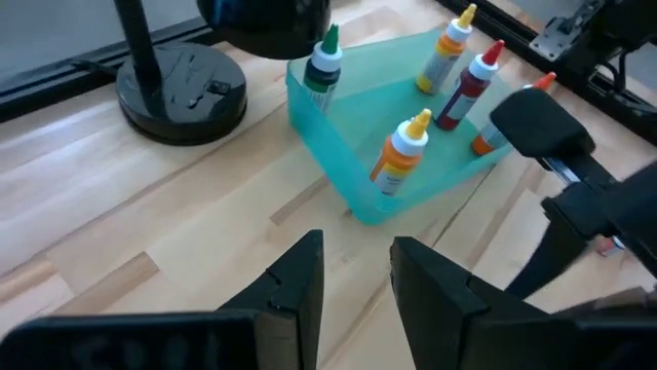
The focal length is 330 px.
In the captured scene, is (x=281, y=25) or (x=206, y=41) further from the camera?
(x=206, y=41)

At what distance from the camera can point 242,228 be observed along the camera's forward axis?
299 millimetres

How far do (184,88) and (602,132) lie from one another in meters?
0.601

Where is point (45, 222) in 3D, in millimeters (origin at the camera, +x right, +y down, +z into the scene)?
(-230, 27, 264)

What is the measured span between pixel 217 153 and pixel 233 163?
0.067 feet

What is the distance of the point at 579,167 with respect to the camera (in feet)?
0.553

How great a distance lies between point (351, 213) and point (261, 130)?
0.135 metres

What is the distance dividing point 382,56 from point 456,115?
0.116 m

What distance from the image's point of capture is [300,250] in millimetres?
89

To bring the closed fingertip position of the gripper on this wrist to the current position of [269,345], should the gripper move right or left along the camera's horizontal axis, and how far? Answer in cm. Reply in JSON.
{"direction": "left", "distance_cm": 1.7}

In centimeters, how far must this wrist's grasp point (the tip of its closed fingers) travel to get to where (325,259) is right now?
19.7

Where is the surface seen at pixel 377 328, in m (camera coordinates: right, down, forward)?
(0.039, 0.117, 0.278)

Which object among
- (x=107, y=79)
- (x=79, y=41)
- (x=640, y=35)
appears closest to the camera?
(x=107, y=79)

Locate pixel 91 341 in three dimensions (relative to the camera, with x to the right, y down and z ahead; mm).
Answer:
(-26, 16, 35)

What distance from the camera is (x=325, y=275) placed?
293 millimetres

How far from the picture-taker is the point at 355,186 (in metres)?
0.305

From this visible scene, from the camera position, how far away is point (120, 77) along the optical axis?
0.321 meters

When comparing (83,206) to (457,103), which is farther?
(457,103)

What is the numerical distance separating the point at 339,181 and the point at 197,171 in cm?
13.7

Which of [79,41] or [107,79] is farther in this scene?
[79,41]

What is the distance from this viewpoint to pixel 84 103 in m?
0.331

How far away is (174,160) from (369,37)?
347mm

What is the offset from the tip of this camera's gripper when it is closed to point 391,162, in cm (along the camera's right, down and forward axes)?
(4.2, -4.1, 17.7)

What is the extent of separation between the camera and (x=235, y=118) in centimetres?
34.7

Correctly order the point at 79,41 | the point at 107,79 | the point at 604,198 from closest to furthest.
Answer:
the point at 604,198, the point at 107,79, the point at 79,41

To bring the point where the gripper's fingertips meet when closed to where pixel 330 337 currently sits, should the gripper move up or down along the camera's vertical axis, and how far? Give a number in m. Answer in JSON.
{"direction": "down", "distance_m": 0.101}

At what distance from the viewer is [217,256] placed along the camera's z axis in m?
0.280
